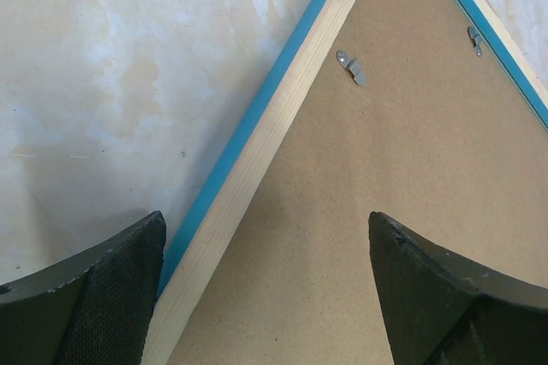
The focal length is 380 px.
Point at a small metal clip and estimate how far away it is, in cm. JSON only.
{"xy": [349, 63], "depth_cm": 21.4}
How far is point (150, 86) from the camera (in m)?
0.156
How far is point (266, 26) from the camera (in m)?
0.189
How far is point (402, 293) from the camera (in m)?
0.111
